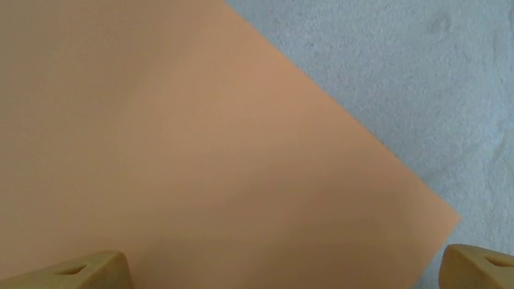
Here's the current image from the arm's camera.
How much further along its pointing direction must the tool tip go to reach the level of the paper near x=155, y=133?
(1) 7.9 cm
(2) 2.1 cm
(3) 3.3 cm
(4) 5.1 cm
2
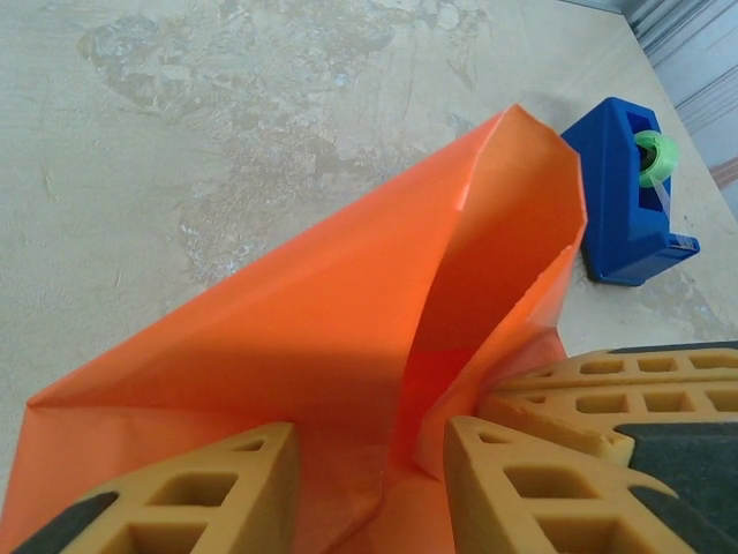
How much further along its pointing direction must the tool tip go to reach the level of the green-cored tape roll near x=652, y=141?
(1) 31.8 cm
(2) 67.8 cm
1
